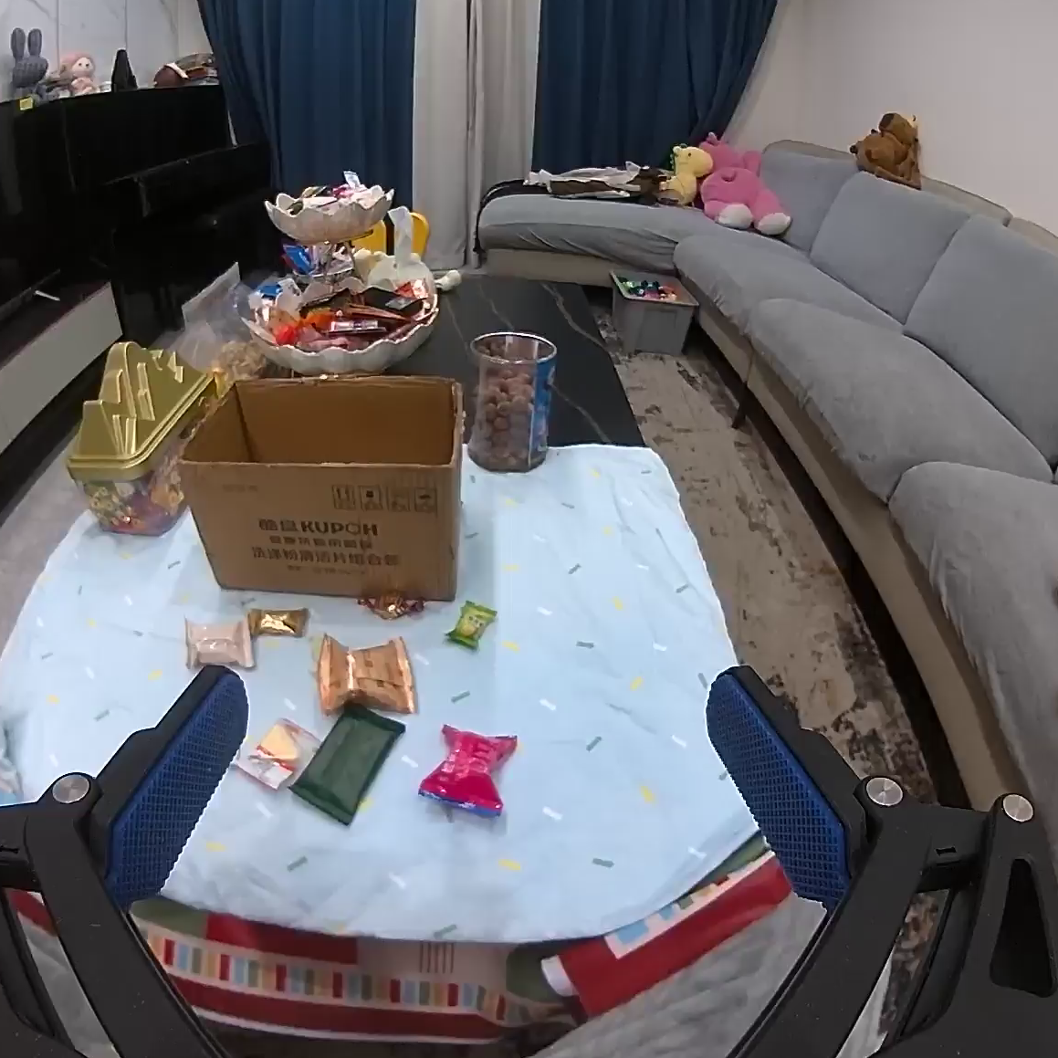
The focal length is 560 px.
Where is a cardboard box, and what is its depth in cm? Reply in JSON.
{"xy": [322, 504], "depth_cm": 43.3}
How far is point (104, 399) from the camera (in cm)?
51.3
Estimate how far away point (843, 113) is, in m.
1.701
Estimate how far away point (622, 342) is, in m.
1.886
